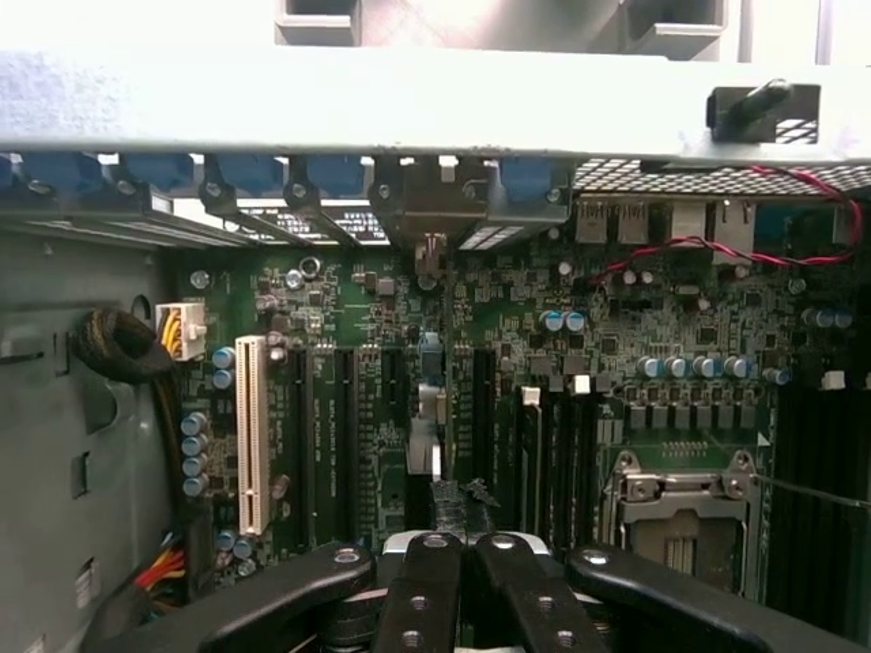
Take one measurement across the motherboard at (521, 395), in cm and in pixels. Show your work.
Actual size ≈ 27.3 cm
Opposite edges: (185, 387), (777, 402)
Size in pixels = √((777 - 185)² + (402 - 387)²) = 592 px
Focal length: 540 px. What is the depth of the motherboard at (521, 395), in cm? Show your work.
Distance = focal length × actual size / size in pixels = 540 × 27.3 / 592 = 24.9 cm
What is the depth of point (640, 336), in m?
0.24
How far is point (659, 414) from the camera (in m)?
0.24
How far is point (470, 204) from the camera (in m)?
0.13
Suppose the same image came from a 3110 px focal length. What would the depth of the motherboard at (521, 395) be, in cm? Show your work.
Distance = focal length × actual size / size in pixels = 3110 × 27.3 / 592 = 143.4 cm
